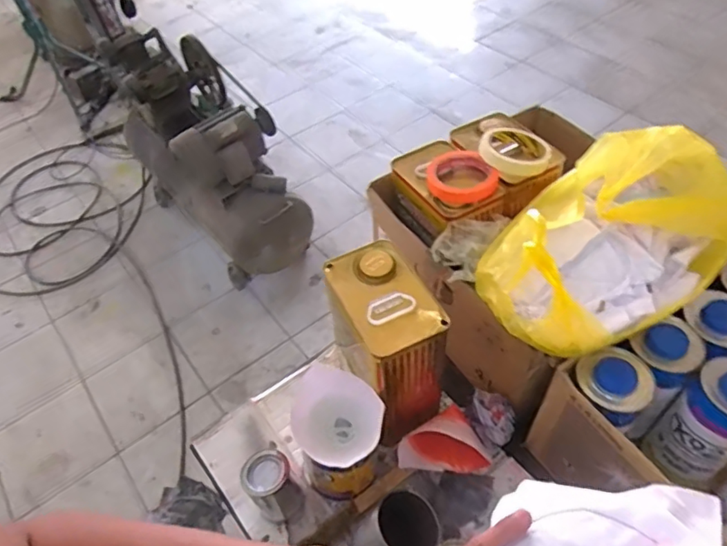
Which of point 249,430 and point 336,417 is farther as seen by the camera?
point 249,430

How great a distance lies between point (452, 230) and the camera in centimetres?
76.7

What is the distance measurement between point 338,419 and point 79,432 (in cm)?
117.5

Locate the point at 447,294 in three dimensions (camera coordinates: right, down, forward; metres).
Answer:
(0.121, 0.031, 0.794)

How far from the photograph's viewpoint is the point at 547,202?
29.23 inches

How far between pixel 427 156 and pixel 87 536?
0.675 m

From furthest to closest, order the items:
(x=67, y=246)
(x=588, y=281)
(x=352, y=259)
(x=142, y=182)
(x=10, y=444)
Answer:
(x=142, y=182)
(x=67, y=246)
(x=10, y=444)
(x=352, y=259)
(x=588, y=281)

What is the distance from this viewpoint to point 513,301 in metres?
0.657

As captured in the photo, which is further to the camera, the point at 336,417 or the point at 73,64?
the point at 73,64

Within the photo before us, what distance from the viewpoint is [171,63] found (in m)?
1.610

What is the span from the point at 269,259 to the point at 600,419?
1202mm

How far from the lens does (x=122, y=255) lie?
1.928m

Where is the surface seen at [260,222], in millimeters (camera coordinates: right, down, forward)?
(-299, -147, 1566)

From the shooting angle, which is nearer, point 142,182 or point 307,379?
point 307,379

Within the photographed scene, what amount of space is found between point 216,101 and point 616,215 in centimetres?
153.1

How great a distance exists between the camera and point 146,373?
1650 mm

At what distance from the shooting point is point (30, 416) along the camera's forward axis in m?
1.569

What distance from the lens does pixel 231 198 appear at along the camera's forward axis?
5.169ft

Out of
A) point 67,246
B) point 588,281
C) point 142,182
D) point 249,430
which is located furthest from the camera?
point 142,182

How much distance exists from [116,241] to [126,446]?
2.770 ft

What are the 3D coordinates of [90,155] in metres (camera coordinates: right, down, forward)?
(-1.116, -0.481, 2.189)

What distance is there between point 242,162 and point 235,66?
55.42 inches

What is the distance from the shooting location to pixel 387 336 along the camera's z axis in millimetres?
645
